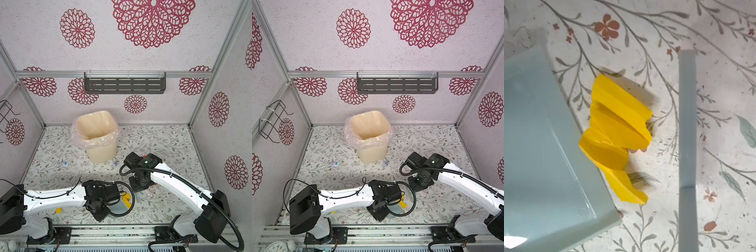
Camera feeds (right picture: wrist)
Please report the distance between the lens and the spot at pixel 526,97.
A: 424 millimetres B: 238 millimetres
B
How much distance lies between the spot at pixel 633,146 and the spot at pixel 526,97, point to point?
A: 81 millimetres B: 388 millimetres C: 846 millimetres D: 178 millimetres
A
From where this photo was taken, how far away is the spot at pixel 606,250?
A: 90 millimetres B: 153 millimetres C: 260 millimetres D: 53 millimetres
C
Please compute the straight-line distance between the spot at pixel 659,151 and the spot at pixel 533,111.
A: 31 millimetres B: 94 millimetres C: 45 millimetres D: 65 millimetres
B
